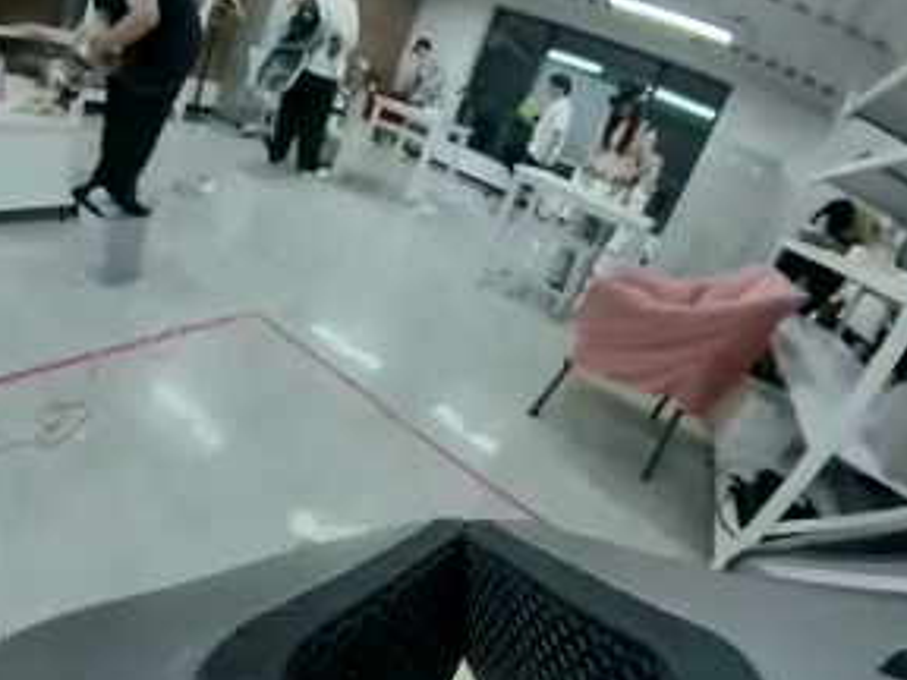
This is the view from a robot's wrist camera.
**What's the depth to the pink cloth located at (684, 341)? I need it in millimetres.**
About 1466 millimetres from the camera.

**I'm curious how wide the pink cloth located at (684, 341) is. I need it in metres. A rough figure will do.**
0.66 metres or so.

